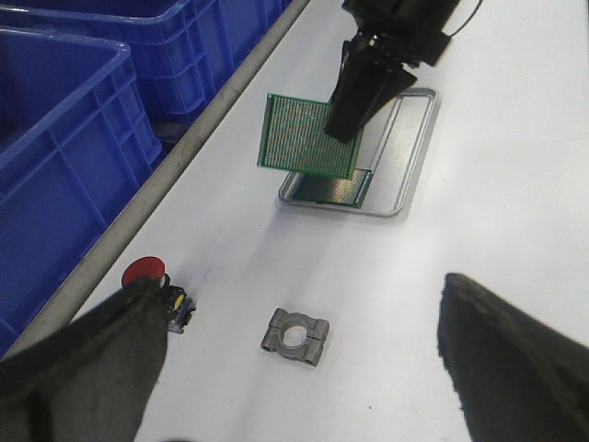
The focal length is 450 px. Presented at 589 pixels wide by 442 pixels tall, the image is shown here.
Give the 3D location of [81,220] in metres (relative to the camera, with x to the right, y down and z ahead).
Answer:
(-0.208, 0.018, 0.446)

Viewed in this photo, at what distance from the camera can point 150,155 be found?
528mm

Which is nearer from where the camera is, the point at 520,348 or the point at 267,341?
the point at 520,348

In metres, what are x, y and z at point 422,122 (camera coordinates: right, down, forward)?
(0.154, -0.096, 0.547)

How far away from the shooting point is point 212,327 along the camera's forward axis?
0.413 m

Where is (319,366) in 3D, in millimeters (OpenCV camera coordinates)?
(20, 132, 368)

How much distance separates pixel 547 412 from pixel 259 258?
0.396 metres

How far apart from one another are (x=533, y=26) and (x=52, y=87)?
2.107ft

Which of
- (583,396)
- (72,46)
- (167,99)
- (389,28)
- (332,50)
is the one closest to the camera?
(583,396)

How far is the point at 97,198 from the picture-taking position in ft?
1.510

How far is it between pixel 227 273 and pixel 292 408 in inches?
5.89

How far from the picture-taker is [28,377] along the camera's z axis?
69mm

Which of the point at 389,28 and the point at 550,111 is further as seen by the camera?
the point at 550,111

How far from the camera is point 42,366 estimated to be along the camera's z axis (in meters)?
0.072

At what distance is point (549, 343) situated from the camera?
0.257 feet

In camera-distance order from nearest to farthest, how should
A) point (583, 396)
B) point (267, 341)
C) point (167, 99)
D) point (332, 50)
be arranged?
1. point (583, 396)
2. point (267, 341)
3. point (167, 99)
4. point (332, 50)

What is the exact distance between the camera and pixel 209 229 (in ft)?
1.633

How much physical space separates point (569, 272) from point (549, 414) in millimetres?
365

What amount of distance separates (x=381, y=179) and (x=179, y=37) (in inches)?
11.10

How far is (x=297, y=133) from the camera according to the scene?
1.167ft

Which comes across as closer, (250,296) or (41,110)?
(250,296)

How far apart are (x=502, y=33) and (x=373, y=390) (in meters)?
0.543

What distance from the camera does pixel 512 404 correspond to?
81 mm
